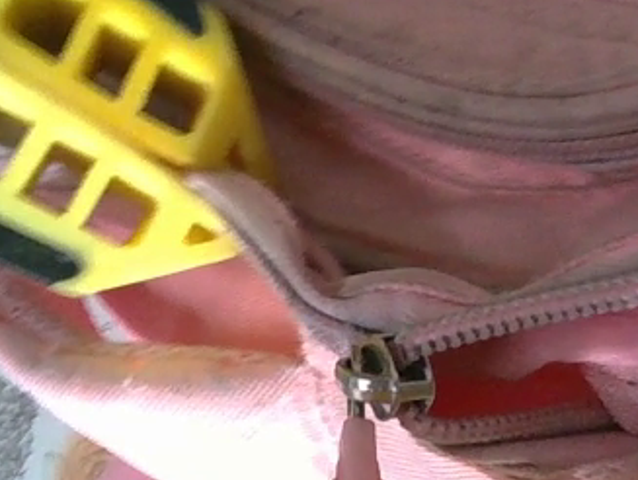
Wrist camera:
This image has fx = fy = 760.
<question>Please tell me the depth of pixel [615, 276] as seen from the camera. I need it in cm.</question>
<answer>8.5 centimetres</answer>
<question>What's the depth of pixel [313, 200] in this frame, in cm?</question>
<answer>13.8 centimetres</answer>
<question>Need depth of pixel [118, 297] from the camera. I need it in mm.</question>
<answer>148 millimetres</answer>
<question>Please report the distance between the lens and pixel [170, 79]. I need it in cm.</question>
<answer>12.7 centimetres</answer>
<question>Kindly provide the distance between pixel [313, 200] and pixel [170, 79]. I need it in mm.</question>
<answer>32 millimetres</answer>
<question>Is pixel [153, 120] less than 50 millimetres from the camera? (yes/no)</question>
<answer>no</answer>
